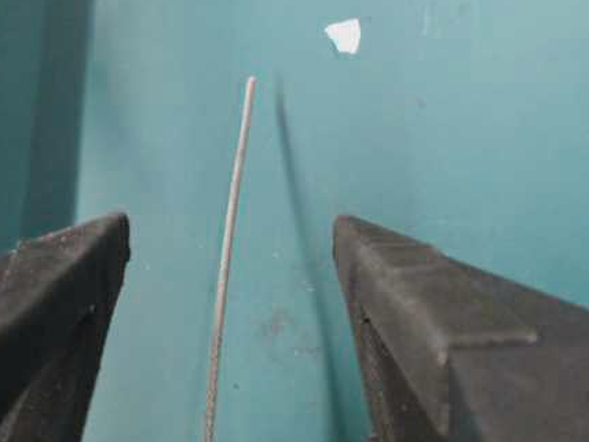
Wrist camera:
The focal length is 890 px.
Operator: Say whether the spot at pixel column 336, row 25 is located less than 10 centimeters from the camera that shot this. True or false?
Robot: False
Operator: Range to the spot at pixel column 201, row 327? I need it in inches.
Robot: Approximately 8.8 inches.
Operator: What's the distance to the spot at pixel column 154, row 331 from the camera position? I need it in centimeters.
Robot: 22.3 centimeters or so.
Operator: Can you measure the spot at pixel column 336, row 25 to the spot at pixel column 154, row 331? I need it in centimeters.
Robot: I'd say 10.0 centimeters.
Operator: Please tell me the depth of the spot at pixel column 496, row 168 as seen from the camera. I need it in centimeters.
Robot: Close to 23.7 centimeters.
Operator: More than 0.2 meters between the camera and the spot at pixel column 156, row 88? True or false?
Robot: True
